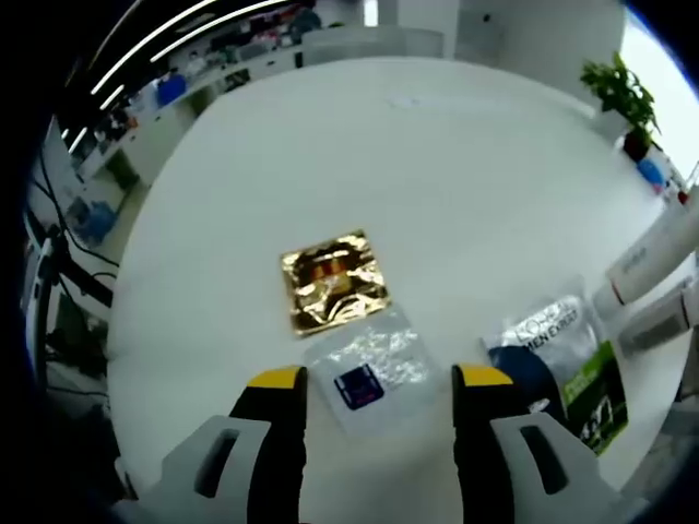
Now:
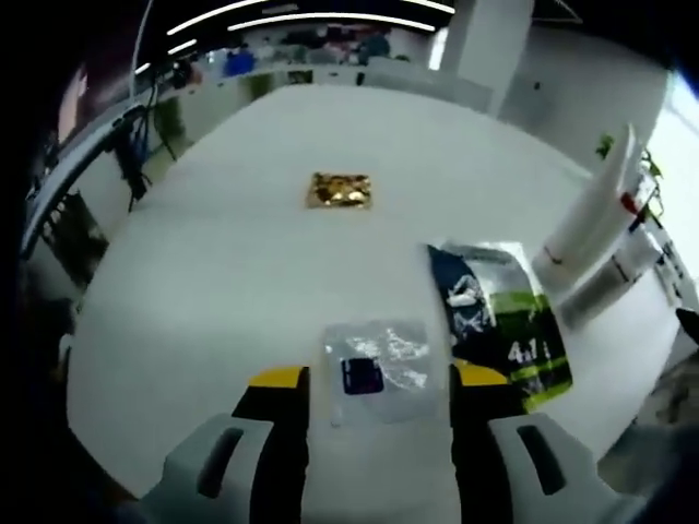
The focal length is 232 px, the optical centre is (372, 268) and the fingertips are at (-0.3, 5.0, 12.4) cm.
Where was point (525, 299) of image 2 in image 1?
[594, 362]
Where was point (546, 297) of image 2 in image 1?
[609, 342]
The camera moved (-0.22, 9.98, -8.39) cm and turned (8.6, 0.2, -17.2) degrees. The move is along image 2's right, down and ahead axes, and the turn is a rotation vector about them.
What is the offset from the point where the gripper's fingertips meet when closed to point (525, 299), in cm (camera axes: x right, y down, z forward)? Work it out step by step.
In image 1: (594, 362)
Lens distortion: too large to triangulate
Depth ≈ 16.9 cm
Right of the camera ≈ 13.4 cm
Down from the camera ≈ 2.7 cm
From the fingertips = (right, down, depth) − fingertips = (13.4, 2.7, 16.9) − (-0.3, 5.0, 12.4) = (13.7, -2.3, 4.5) cm
Would closing now pinch that exact spot? no
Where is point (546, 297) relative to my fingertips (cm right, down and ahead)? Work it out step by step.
In image 1: (609, 342)
Lens distortion: too large to triangulate
Depth ≈ 17.3 cm
Right of the camera ≈ 16.5 cm
Down from the camera ≈ 2.7 cm
From the fingertips = (right, down, depth) − fingertips = (16.5, 2.7, 17.3) − (-0.3, 5.0, 12.4) = (16.8, -2.3, 4.9) cm
Would closing now pinch that exact spot? no
